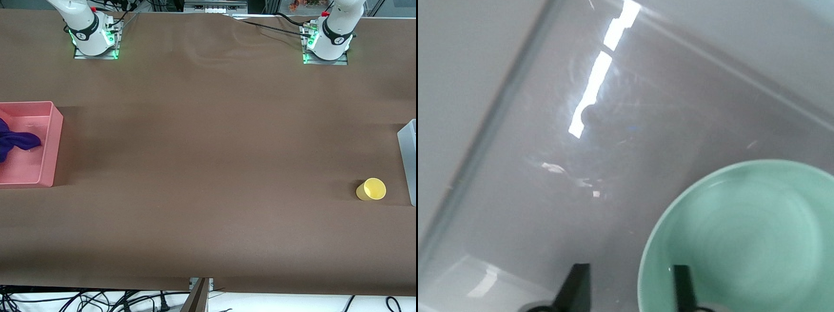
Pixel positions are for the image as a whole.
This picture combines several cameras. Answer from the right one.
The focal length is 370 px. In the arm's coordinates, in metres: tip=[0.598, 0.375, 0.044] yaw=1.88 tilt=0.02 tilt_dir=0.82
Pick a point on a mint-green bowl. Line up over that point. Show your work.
Mint-green bowl: pixel (775, 256)
Spot straight below the gripper: (635, 244)
Offset right in the picture ≈ 0.079 m
Offset up in the picture ≈ -0.008 m
Picture right, in the arm's axes = (cos(yaw), sin(yaw)) = (cos(1.88), sin(1.88)) = (-0.304, 0.953)
Picture up, in the arm's axes = (-sin(yaw), cos(yaw)) = (-0.953, -0.304)
Move = offset right × picture right + offset up × picture up = 0.079 × (-0.304, 0.953) + (-0.008) × (-0.953, -0.304) = (-0.016, 0.078) m
New position = tip + move = (0.598, 0.375) + (-0.016, 0.078) = (0.582, 0.453) m
Length of the move = √((-0.016)² + 0.078²) = 0.080 m
Lined up to begin with (within 0.02 m)? 0.080 ≥ 0.02, so no
